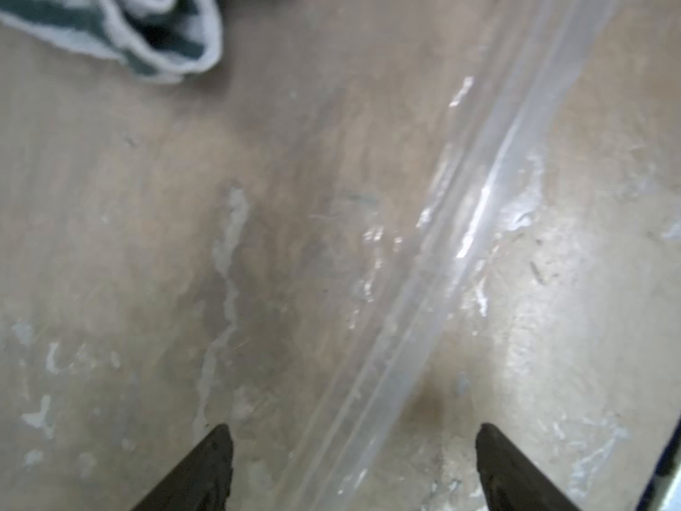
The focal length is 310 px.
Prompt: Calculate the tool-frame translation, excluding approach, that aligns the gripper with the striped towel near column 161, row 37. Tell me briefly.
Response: Move the gripper 71 millimeters left and 108 millimeters up.

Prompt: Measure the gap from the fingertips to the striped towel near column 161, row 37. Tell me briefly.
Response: That's about 148 millimeters.

